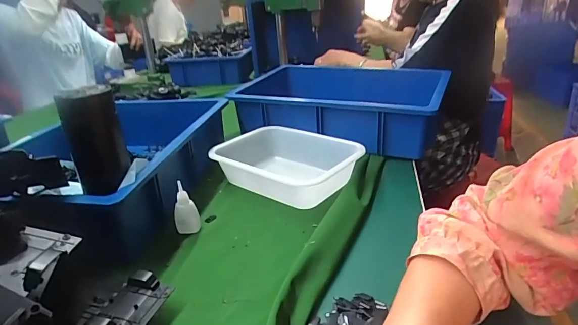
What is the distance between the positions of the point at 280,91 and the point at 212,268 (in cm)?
43.0

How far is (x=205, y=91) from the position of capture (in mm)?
1376

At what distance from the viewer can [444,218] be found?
1.120 ft

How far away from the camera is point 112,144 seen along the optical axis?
0.484m

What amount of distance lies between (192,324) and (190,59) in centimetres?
128.6

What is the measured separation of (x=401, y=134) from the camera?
0.741m

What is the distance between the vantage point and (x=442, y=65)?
1.066m

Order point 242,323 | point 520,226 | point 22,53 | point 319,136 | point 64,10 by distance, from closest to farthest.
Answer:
point 520,226
point 242,323
point 319,136
point 22,53
point 64,10

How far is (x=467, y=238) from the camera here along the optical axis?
32.3 centimetres

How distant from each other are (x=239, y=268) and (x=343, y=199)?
0.186 m

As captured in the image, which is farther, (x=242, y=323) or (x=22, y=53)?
(x=22, y=53)

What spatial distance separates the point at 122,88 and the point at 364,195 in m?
1.292

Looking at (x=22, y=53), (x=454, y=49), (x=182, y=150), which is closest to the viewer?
(x=182, y=150)

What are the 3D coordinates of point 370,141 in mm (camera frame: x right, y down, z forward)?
(160, -41, 749)

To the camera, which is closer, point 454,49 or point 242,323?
point 242,323

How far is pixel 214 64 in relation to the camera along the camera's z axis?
5.090 ft

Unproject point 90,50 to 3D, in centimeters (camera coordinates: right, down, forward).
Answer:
(-91.5, -51.7, 175.0)

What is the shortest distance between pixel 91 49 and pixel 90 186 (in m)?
1.527

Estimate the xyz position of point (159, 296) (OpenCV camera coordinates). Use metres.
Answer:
(-0.144, 0.149, 0.420)

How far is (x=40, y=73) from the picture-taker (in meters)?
1.532

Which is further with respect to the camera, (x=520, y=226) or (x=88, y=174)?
(x=88, y=174)

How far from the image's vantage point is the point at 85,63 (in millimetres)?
1709

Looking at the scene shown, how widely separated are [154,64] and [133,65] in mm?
142
